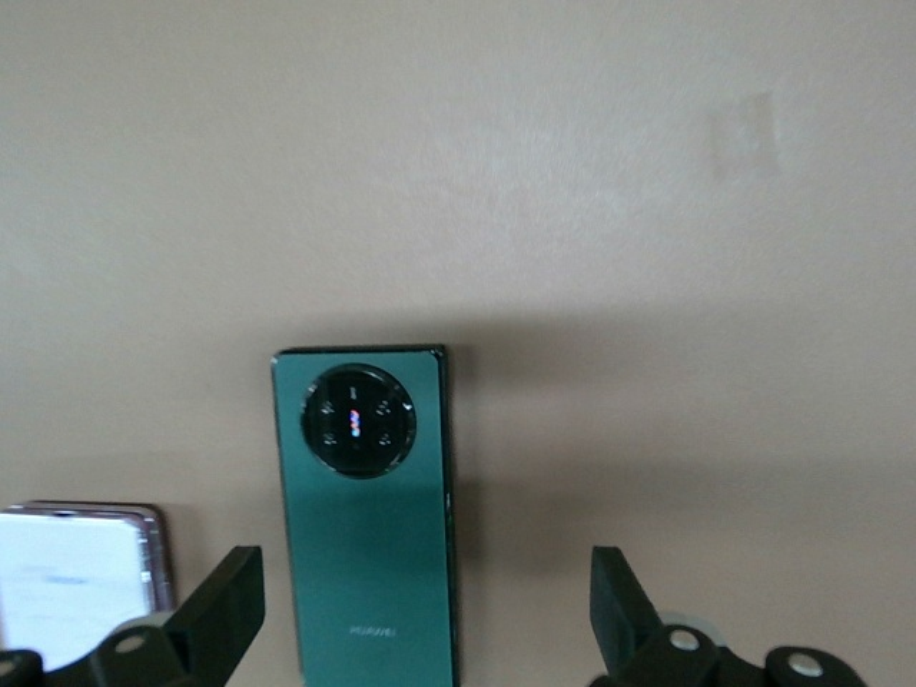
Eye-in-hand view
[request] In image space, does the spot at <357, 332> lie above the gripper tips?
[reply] yes
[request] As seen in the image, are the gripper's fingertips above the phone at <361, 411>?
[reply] no
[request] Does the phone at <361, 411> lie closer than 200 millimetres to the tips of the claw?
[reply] yes
